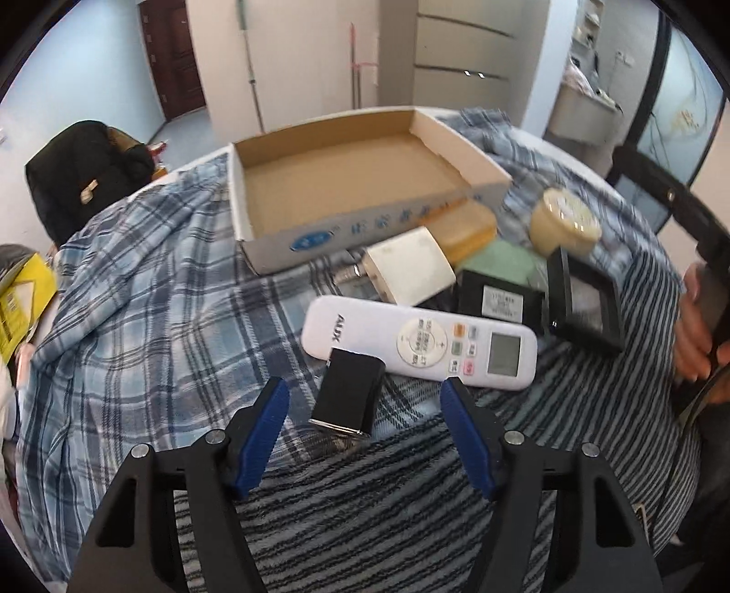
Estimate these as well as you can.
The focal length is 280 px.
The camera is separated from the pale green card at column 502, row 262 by 20.3 centimeters.
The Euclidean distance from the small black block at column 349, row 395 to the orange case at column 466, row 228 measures 14.3 centimeters.
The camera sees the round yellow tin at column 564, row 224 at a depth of 18.5 centimeters.
